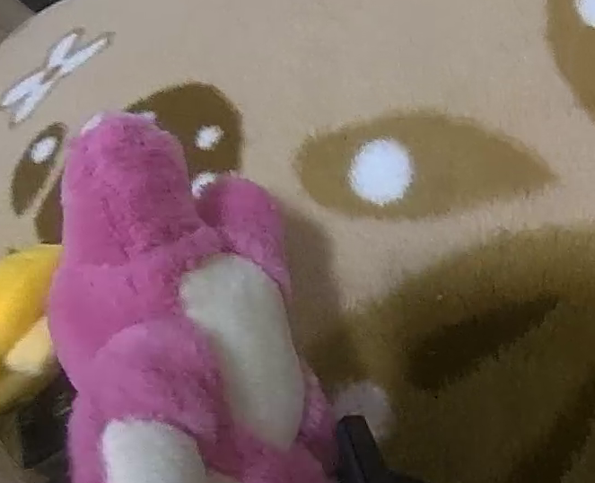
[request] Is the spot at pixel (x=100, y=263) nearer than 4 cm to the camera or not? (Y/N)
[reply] N
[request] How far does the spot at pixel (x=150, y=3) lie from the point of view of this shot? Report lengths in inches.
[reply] Approx. 13.9 in
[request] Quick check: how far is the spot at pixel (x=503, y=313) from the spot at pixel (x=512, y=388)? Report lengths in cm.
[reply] Approx. 2.2 cm
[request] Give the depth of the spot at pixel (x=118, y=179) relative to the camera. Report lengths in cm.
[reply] Approx. 10.8 cm
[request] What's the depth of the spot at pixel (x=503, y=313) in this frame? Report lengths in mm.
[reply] Approx. 155 mm
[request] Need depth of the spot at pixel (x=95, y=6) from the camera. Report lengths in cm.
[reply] Approx. 40.3 cm
